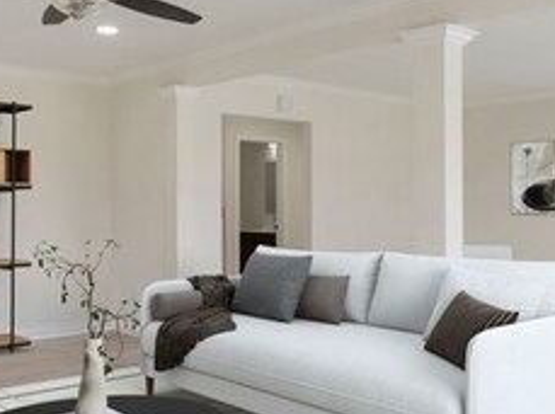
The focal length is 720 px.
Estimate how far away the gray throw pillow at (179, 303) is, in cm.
443.8
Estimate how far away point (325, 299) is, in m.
4.254
